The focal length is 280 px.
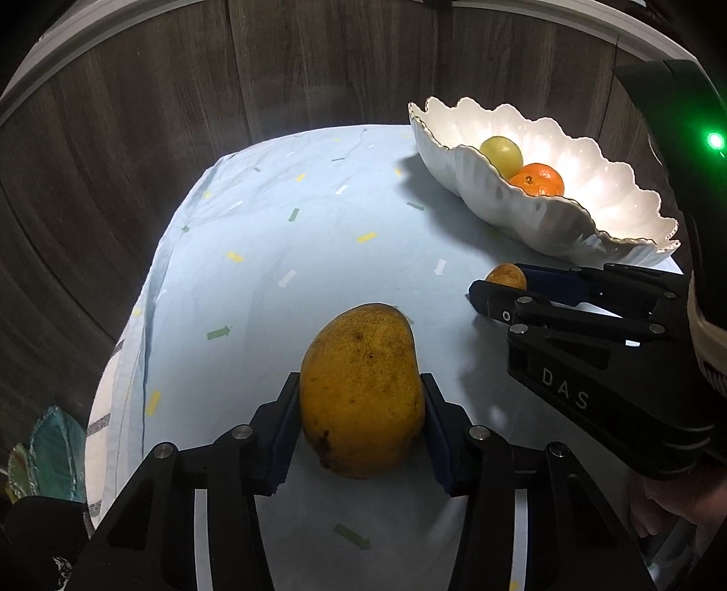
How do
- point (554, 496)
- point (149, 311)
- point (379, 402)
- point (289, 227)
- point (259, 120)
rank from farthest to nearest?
point (259, 120) → point (289, 227) → point (149, 311) → point (379, 402) → point (554, 496)

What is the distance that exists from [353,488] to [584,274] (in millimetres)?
155

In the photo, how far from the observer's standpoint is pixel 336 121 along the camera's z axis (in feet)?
1.396

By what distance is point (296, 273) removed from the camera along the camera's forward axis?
16.7 cm

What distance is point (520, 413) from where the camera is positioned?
0.369ft

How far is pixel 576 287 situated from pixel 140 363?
0.247 metres

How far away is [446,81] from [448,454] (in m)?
0.690

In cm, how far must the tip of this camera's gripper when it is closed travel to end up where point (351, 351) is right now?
3.6

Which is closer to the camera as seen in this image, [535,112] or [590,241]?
[590,241]

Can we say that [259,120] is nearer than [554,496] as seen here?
No

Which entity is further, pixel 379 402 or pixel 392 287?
pixel 392 287

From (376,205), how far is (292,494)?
0.204m

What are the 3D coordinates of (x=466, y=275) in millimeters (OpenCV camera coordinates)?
(68, -21, 168)

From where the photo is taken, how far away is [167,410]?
0.112 m

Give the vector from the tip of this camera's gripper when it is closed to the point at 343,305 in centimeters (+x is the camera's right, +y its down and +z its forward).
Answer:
(-0.9, -3.6, 2.3)

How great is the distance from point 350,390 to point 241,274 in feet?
0.387

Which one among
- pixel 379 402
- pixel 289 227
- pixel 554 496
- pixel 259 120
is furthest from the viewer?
pixel 259 120

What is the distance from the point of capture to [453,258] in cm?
17.7

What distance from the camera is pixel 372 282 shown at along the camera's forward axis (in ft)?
0.535

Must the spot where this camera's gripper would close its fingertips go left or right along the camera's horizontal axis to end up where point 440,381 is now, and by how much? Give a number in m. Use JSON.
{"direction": "right", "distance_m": 0.038}

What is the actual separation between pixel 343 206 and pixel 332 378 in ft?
0.523

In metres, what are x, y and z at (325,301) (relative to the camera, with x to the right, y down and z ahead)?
(-0.019, -0.004, 0.155)

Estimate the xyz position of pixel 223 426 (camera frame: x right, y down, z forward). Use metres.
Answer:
(-0.063, 0.055, 0.110)

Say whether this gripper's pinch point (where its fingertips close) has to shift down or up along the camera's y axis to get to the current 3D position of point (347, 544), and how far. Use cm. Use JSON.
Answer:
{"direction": "down", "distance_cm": 5.9}

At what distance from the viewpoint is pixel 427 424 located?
3.62 inches

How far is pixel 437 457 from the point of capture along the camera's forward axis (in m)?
0.077

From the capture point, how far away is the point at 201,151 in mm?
317
